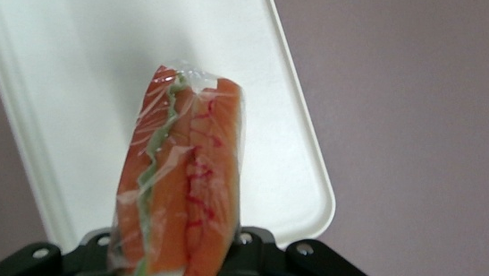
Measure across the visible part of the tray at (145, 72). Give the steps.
Actual size: about 27.5 cm
Opposite edges: (8, 116), (281, 29)
Size in the image = sqrt((281 - 8)^2 + (116 - 29)^2) = 287 px
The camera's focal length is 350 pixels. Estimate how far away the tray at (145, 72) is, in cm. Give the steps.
Distance = focal length * actual size / size in the image = 350 * 27.5 / 287 = 33.5 cm
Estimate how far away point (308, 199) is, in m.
0.322
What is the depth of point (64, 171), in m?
0.333
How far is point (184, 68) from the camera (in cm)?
32.2
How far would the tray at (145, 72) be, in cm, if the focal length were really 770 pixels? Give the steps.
Distance = focal length * actual size / size in the image = 770 * 27.5 / 287 = 73.8 cm
